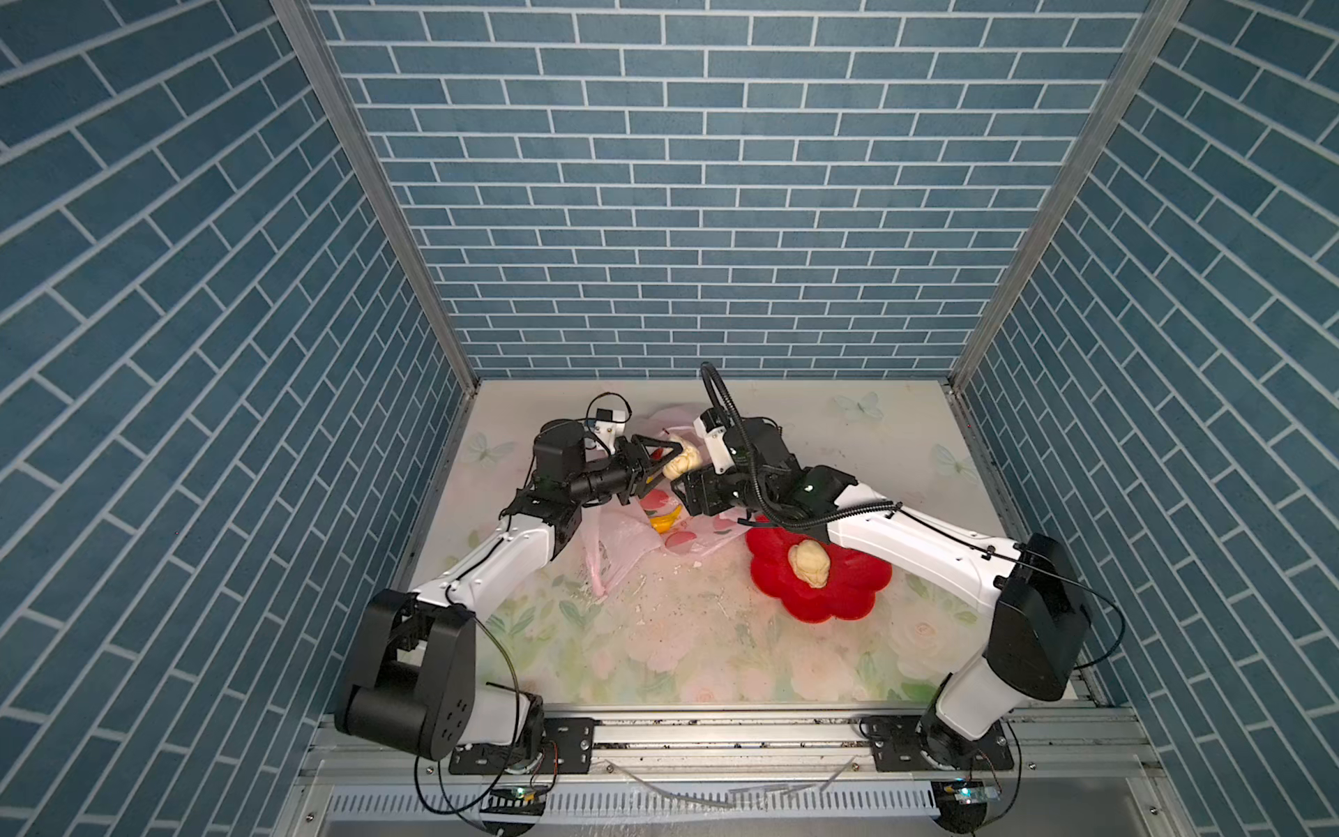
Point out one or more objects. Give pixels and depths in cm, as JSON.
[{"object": "aluminium base rail", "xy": [593, 774], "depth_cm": 73.1}]
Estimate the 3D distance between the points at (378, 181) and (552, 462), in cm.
63.0
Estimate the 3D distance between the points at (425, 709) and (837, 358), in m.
1.056
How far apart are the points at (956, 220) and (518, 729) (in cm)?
109.4
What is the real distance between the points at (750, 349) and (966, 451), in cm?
52.9
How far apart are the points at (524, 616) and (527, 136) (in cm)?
80.5
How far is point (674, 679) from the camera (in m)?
0.813
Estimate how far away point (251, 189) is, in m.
0.651
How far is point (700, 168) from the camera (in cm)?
88.5
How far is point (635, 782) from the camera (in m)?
0.725
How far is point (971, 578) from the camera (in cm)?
47.1
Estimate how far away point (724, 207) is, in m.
0.937
